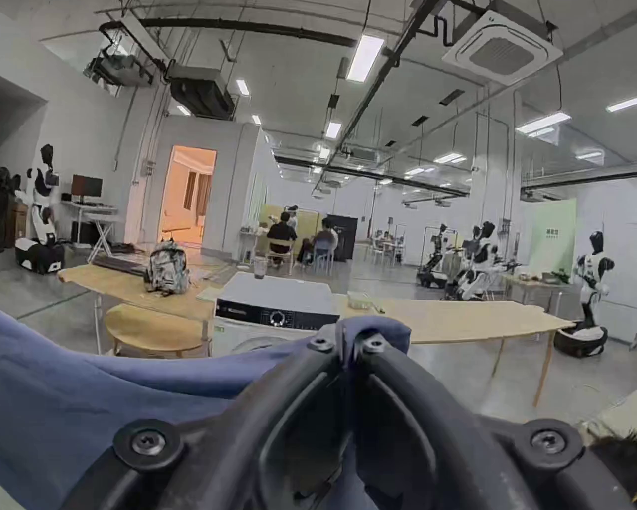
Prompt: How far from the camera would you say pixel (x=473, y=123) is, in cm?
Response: ~589.6 centimetres

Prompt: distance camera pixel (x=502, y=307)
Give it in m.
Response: ~2.019 metres

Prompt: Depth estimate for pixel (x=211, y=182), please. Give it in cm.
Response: ~575.1 centimetres

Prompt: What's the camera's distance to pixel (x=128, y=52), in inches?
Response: ~140.3 inches

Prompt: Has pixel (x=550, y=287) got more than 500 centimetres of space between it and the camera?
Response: No

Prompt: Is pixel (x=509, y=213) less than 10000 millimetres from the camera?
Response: Yes

